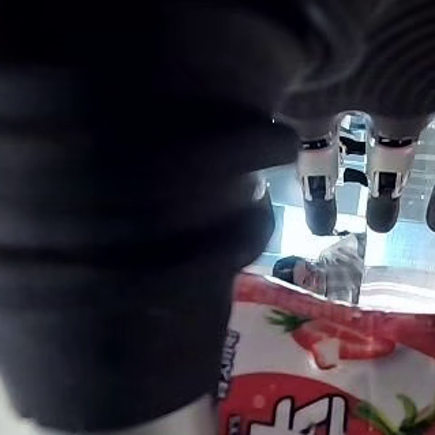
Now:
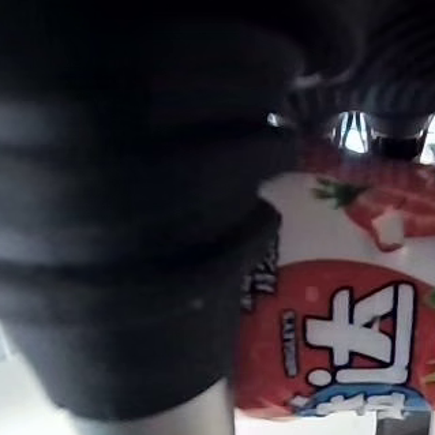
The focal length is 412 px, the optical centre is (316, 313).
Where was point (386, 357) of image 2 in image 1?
moved
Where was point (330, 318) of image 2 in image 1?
moved
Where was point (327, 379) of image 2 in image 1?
moved
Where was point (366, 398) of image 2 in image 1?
moved
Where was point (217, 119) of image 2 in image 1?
on the gripper
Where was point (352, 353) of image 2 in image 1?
moved
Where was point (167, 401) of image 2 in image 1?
on the gripper
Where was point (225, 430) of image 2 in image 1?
on the gripper
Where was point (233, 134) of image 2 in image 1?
on the gripper
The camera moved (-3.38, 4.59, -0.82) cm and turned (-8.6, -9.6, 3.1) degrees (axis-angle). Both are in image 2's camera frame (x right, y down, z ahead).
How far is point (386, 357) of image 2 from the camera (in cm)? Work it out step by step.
In image 1: it moved, so can't triangulate
Estimated depth ≈ 9.1 cm
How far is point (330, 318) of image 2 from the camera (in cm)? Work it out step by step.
In image 1: it moved, so can't triangulate
Estimated depth ≈ 8.8 cm
